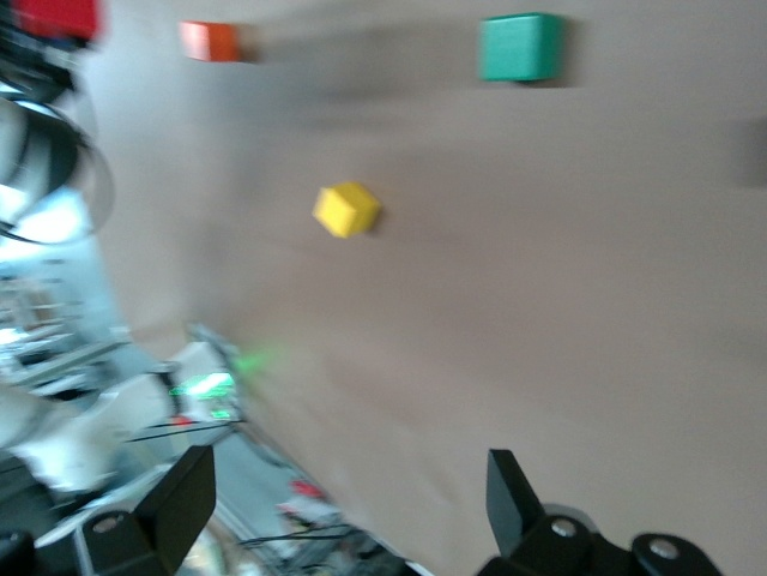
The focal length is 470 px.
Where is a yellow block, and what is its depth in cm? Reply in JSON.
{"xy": [348, 209], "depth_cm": 58.5}
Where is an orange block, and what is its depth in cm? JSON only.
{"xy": [209, 41], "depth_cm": 66.9}
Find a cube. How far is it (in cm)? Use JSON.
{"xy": [520, 45], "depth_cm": 38.3}
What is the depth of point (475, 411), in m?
0.63
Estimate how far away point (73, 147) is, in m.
0.47
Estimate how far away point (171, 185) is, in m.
0.98
